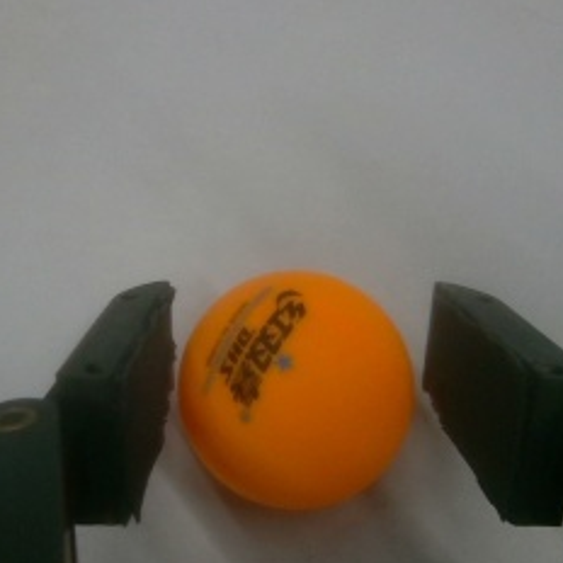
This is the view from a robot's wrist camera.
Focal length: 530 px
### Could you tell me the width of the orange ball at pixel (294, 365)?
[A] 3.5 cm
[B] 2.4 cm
A

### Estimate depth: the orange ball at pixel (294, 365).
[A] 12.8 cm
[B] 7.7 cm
B

